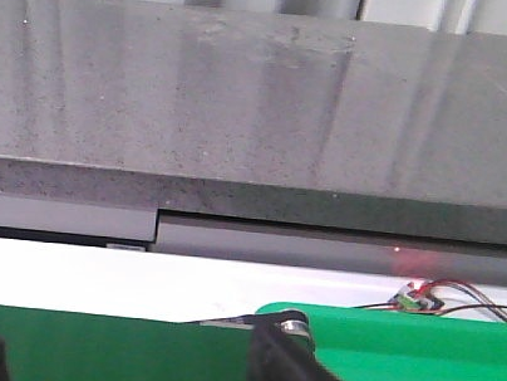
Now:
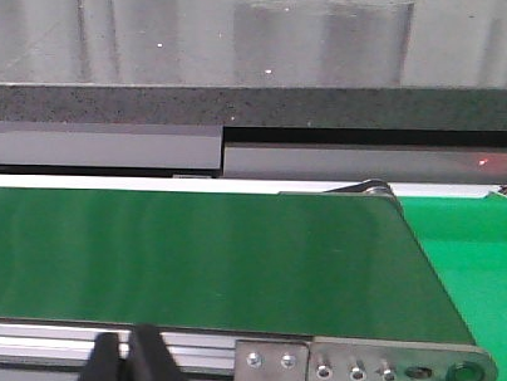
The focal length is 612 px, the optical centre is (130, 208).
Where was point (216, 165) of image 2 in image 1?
[150, 237]
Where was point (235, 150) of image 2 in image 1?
[169, 226]
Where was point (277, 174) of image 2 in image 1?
[207, 250]
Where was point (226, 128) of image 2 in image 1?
[161, 210]
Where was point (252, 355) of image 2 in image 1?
out of view
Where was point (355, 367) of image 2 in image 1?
out of view
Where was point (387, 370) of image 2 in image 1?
out of view
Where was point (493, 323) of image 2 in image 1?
out of view
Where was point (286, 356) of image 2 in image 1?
out of view
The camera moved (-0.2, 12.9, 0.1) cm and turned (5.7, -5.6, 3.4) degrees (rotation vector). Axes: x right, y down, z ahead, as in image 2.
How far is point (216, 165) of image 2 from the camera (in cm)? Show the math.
Match in image 1: (150, 237)
Lens distortion: small
With the camera's turn undone = (150, 237) rotated by (-5.7, 5.6, -3.4) degrees = (214, 296)
Disparity in y = 296 - 165 = 131 px
Pixels from centre = 296 - 208 = 88 px
Depth = (focal length × move down - pixels from centre × move ahead) / disparity = (612 × 12.9 - 88 × 0.1) / 131 = (7894.8 - 8.8) / 131 = 7886 / 131 = 60.2 cm
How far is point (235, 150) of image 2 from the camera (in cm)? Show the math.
Match in image 1: (169, 226)
Lens distortion: small
With the camera's turn undone = (169, 226) rotated by (-5.7, 5.6, -3.4) degrees = (233, 284)
Disparity in y = 284 - 150 = 134 px
Pixels from centre = 284 - 208 = 76 px
Depth = (focal length × move down - pixels from centre × move ahead) / disparity = (612 × 12.9 - 76 × 0.1) / 134 = (7894.8 - 7.6) / 134 = 7887.2 / 134 = 58.9 cm
